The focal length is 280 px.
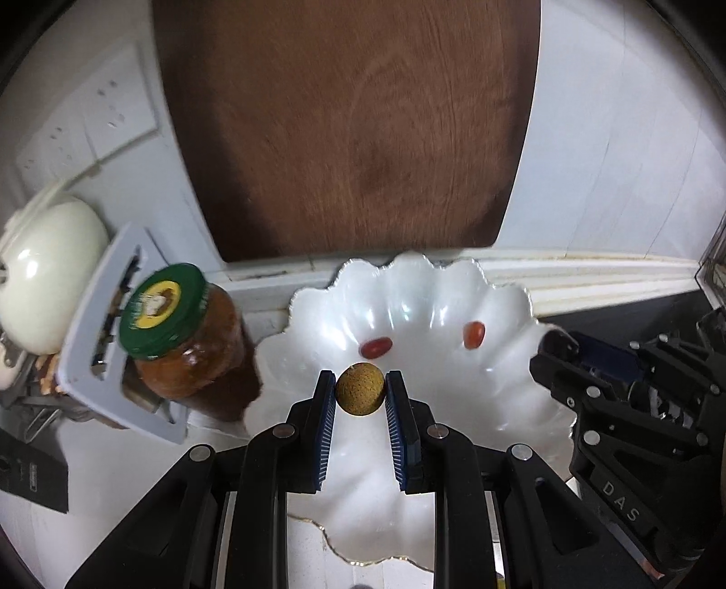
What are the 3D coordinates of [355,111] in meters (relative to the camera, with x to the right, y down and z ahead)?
(-0.002, -0.131, 0.153)

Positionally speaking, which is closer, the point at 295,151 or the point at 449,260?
the point at 295,151

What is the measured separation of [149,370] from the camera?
0.16 m

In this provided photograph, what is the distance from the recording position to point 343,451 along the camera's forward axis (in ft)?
0.73

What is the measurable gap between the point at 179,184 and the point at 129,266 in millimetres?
90

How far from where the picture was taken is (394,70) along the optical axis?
5.08 inches

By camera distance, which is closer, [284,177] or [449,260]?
[284,177]

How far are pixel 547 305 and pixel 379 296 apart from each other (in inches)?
9.26

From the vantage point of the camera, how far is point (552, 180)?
0.22m

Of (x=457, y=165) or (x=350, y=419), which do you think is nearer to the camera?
(x=457, y=165)

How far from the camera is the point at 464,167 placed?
0.19 m

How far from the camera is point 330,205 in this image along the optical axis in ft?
0.69

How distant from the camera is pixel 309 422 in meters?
0.08

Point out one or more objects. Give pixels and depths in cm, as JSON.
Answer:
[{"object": "small tan longan", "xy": [360, 388], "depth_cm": 10.8}, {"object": "green-lidded jar", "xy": [181, 335], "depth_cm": 15.0}, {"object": "scalloped white dish", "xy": [508, 399], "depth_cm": 23.8}]

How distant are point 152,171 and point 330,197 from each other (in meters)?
0.18

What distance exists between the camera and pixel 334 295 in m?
0.27

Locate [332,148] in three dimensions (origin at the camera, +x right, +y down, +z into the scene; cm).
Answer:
(-1.9, -11.2, 17.4)

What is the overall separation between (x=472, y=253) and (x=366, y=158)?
7.12 inches
